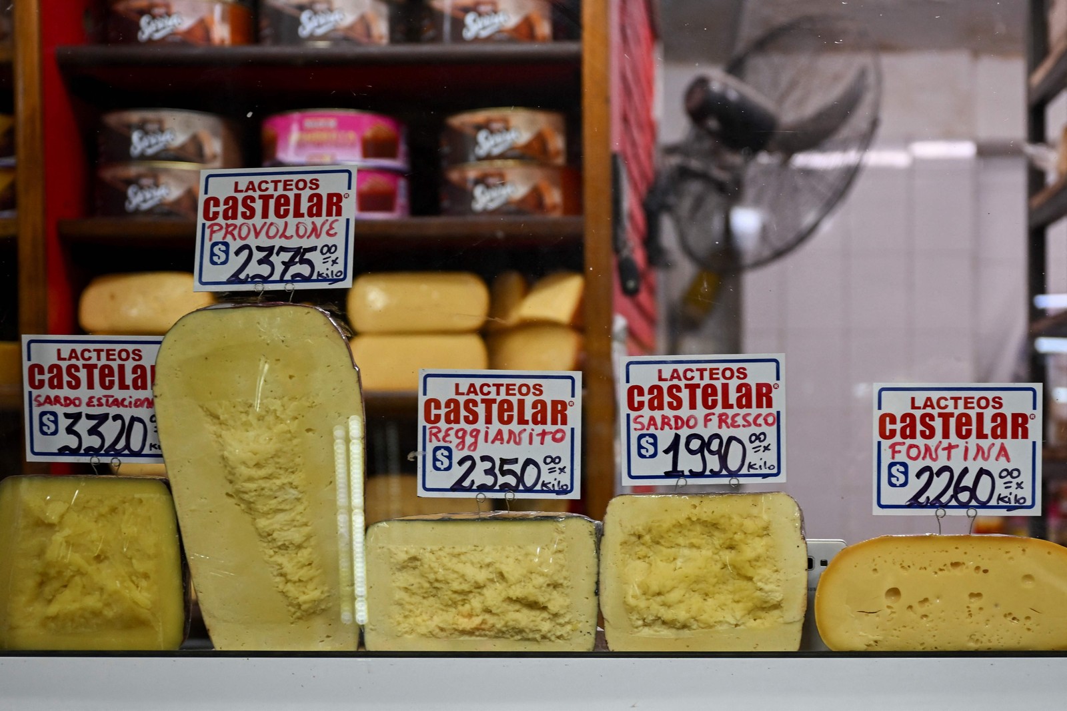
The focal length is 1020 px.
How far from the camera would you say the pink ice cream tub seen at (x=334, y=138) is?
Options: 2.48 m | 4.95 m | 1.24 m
1.24 m
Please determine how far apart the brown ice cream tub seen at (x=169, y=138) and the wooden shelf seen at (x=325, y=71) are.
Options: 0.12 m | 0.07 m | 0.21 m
0.21 m
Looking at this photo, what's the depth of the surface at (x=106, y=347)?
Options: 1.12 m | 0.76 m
1.12 m
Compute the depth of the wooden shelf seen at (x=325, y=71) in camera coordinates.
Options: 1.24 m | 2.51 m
1.24 m
